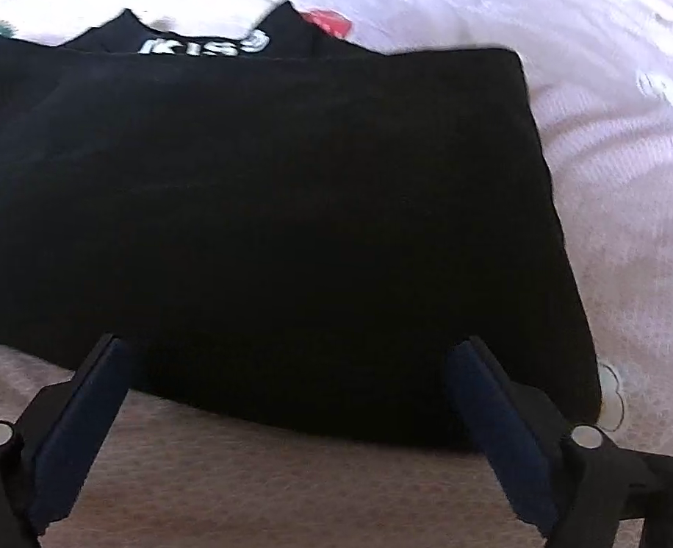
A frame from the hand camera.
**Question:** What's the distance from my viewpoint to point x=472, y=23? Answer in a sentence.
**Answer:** In this image, the depth of point x=472, y=23 is roughly 32.6 cm.

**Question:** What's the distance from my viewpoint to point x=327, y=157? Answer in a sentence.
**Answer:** In this image, the depth of point x=327, y=157 is roughly 18.8 cm.

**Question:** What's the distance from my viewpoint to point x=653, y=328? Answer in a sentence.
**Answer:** In this image, the depth of point x=653, y=328 is roughly 16.2 cm.

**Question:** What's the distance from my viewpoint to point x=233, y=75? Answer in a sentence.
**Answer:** In this image, the depth of point x=233, y=75 is roughly 22.2 cm.

